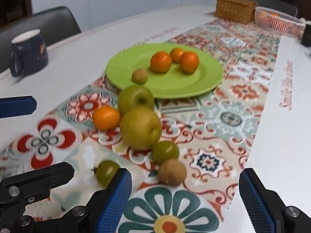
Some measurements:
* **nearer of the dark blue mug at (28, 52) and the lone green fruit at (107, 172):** the lone green fruit
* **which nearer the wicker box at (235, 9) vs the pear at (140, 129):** the pear
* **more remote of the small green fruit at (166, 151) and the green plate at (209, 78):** the green plate
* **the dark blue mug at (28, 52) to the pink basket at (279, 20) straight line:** 0.91 meters
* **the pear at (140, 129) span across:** 0.05 meters
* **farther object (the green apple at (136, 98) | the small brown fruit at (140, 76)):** the small brown fruit
